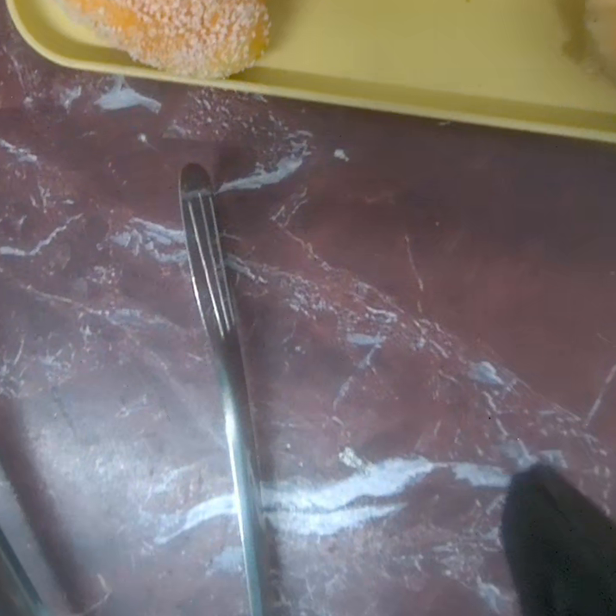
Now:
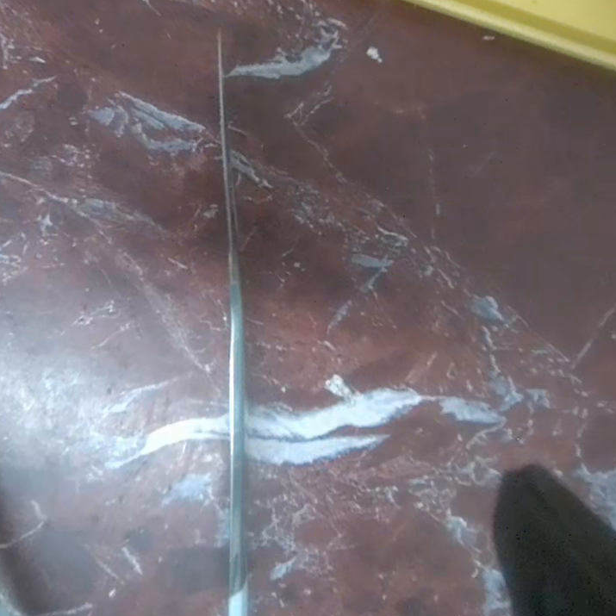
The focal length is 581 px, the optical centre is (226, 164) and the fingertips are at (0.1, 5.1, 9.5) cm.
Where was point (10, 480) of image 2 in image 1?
[79, 557]
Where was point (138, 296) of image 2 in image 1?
[165, 389]
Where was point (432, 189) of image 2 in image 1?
[412, 266]
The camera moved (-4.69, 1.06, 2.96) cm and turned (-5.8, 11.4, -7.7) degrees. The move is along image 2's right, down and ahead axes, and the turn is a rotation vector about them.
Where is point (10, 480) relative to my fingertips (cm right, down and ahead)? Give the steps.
Same point in image 1: (79, 557)
Lens distortion: small
Corrected for the turn = (79, 557) rotated by (5.8, -11.4, 7.7) degrees = (-89, 473)
Shift in x = -89 − 10 = -99 px
Pixels from centre = -89 − 226 = -315 px
Depth = (focal length × move right − pixels from centre × move ahead) ÷ shift = (581 × (-4.69) − (-315) × 2.96) ÷ (-99) = (-2724.89 − (-932.4)) ÷ (-99) = -1792.49 ÷ (-99) = 18.1 cm
Right of the camera ≈ -6.7 cm
Down from the camera ≈ 9.2 cm
Offset = (right, down, depth) − fingertips = (-6.7, 9.2, 18.1) − (0.1, 5.1, 9.5) = (-6.8, 4.1, 8.6) cm
Between the fingers? no
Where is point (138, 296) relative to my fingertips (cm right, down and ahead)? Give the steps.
Same point in image 1: (165, 389)
Lens distortion: small
Corrected for the turn = (165, 389) rotated by (5.8, -11.4, 7.7) degrees = (22, 314)
Shift in x = 22 − 138 = -116 px
Pixels from centre = 22 − 226 = -204 px
Depth = (focal length × move right − pixels from centre × move ahead) ÷ shift = (581 × (-4.69) − (-204) × 2.96) ÷ (-116) = (-2724.89 − (-603.84)) ÷ (-116) = -2121.05 ÷ (-116) = 18.3 cm
Right of the camera ≈ -2.8 cm
Down from the camera ≈ 3.9 cm
Offset = (right, down, depth) − fingertips = (-2.8, 3.9, 18.3) − (0.1, 5.1, 9.5) = (-2.9, -1.2, 8.8) cm
Between the fingers? no
